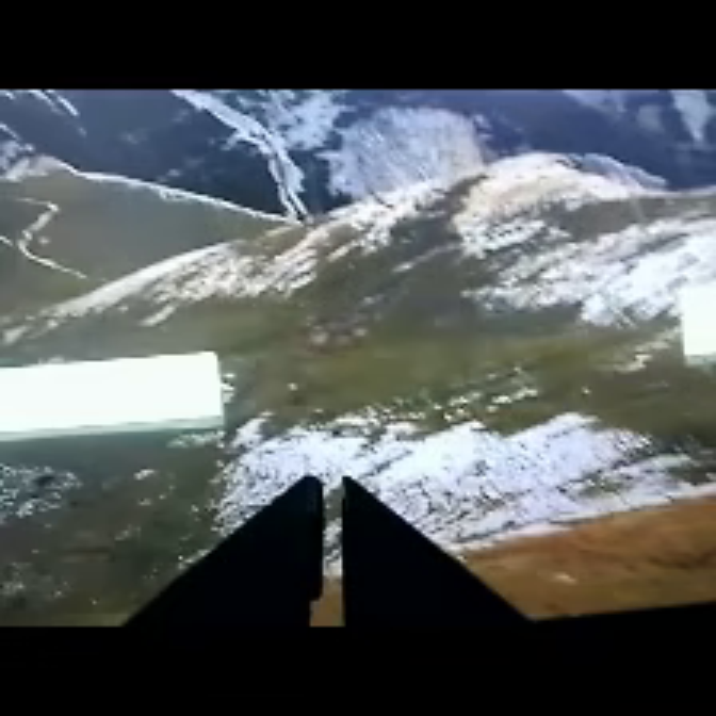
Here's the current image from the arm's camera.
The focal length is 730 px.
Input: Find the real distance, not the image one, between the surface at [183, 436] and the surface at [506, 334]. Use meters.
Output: approx. 0.165 meters
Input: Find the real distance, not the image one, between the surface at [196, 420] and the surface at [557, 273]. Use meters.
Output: approx. 0.187 meters
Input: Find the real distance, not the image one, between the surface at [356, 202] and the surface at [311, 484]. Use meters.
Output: approx. 0.212 meters
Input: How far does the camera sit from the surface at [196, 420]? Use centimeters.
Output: approx. 36.3 centimeters
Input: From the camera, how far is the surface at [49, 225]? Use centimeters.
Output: approx. 34.8 centimeters
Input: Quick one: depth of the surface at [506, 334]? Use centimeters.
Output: approx. 34.9 centimeters
